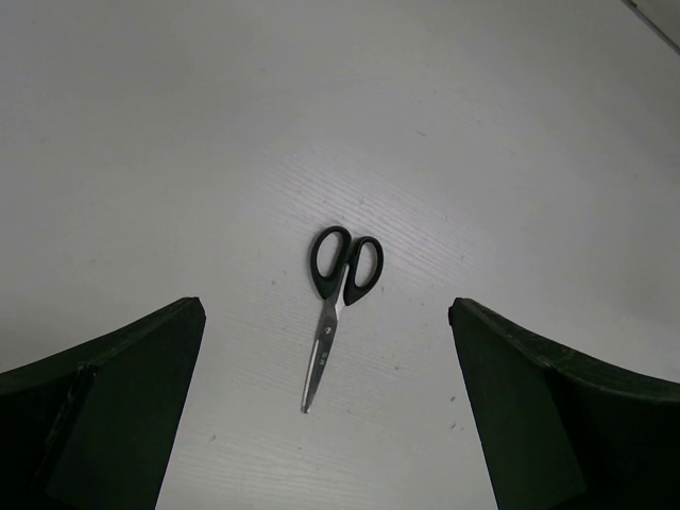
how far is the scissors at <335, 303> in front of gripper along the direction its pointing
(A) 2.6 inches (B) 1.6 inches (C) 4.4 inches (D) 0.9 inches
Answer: (C) 4.4 inches
